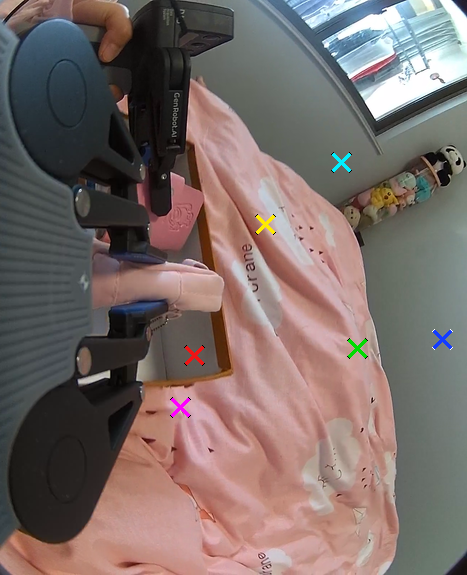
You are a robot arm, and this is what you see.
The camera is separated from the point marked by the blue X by 49.9 inches.
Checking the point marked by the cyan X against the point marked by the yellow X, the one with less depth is the point marked by the yellow X.
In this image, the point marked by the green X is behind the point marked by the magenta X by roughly 5.6 inches.
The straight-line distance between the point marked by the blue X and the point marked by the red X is 69.5 inches.
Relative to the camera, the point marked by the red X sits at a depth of 10.3 inches.
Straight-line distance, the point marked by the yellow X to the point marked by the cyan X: 60.7 inches.
